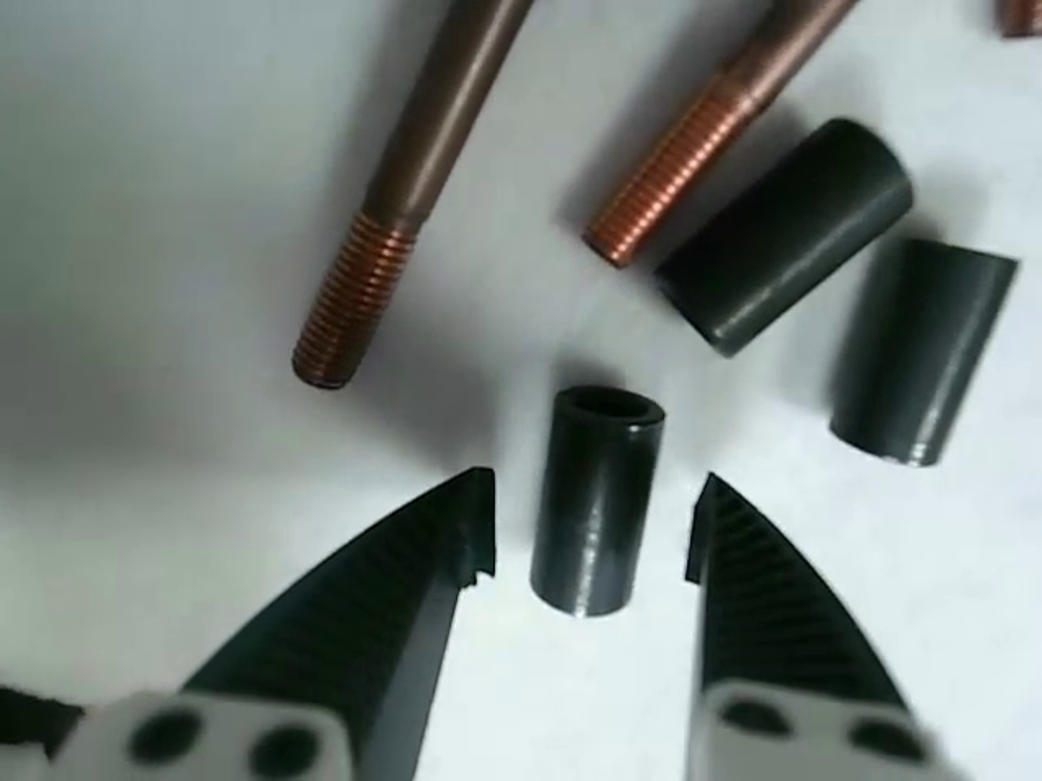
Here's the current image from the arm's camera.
the black sleeve length: 3.8 centimetres
camera depth of the black sleeve: 11.5 centimetres
the black sleeve grasp width: 1.7 centimetres
the copper bolt depth from viewpoint: 10.4 centimetres
